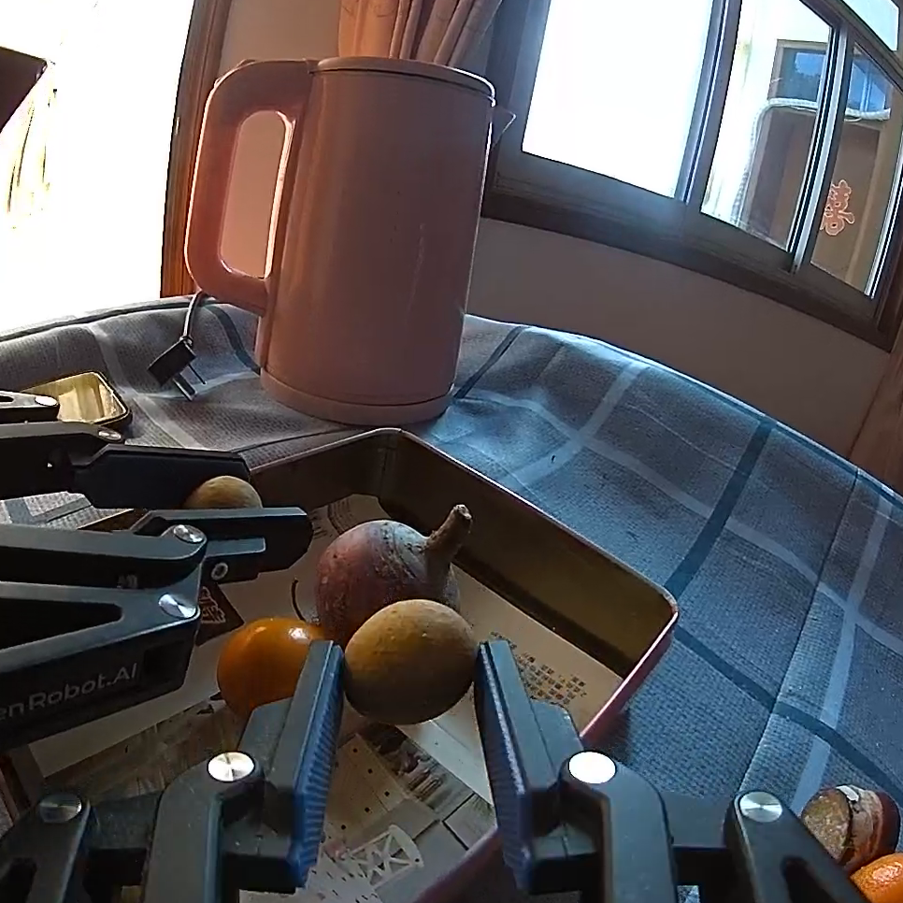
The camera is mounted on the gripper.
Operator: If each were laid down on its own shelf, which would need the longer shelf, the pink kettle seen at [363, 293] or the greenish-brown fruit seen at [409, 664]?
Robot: the pink kettle
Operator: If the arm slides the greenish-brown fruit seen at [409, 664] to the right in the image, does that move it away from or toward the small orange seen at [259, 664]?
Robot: away from
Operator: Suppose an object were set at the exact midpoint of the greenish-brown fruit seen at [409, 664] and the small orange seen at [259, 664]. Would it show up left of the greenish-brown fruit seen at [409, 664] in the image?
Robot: yes
